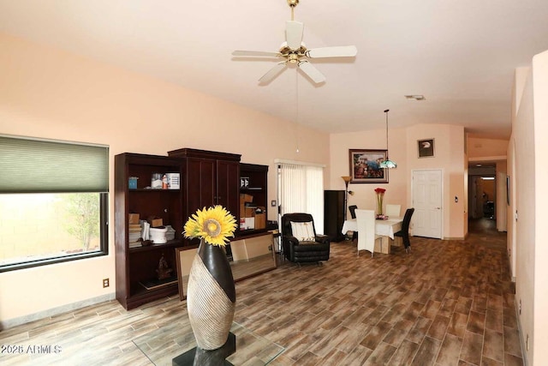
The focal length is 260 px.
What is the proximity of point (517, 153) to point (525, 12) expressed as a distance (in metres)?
1.53

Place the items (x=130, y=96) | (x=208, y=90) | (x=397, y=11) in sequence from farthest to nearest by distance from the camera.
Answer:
(x=208, y=90)
(x=130, y=96)
(x=397, y=11)

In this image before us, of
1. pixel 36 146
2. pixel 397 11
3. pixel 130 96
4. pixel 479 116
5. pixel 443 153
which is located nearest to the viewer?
pixel 397 11

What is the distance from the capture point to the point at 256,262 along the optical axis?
15.5 feet

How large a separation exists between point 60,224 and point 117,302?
1.23 meters

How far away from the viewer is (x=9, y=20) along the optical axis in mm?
2568

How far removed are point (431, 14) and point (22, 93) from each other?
14.3 ft

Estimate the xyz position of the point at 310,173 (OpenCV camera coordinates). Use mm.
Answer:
(1010, -261, 7227)

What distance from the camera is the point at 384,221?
5.88 metres

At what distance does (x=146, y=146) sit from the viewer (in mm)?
3846

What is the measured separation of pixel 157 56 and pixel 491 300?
5.42 metres

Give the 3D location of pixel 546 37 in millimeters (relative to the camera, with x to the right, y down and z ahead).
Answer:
(3007, -1605, 2871)

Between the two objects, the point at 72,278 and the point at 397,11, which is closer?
the point at 397,11

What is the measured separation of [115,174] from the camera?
3.50 metres

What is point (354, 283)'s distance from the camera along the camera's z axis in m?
4.16

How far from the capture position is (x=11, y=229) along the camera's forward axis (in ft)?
9.56

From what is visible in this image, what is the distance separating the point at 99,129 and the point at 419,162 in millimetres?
7797

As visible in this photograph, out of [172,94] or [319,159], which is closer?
[172,94]

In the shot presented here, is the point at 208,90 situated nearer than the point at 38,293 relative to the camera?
No

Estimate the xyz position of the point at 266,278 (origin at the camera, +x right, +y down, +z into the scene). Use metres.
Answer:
(-0.12, 1.61, 4.42)

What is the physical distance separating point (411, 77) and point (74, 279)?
543 cm

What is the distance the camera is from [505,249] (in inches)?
247

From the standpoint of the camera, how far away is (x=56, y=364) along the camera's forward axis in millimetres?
2254
